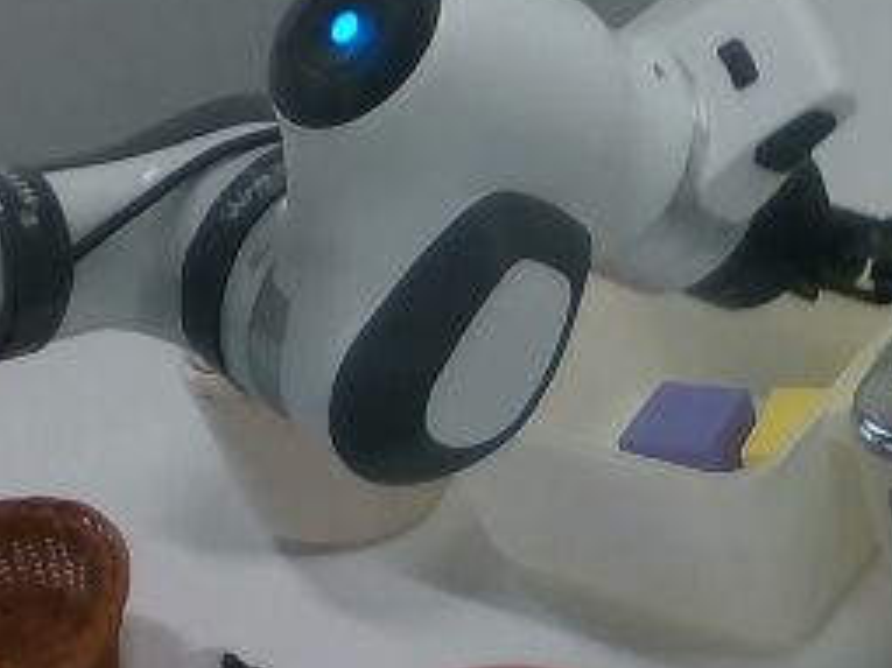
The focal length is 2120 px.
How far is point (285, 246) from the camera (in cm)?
70.4
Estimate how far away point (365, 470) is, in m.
0.718
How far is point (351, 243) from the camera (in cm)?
68.4
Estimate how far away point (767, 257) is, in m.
0.819
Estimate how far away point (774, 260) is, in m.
0.823
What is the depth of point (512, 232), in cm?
69.7
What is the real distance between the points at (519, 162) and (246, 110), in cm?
13.8
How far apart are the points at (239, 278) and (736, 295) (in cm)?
20.3
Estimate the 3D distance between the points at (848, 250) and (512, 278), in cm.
19.5
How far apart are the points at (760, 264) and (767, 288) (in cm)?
1.9
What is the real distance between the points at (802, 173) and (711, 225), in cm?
6.9
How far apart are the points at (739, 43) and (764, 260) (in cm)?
9.0
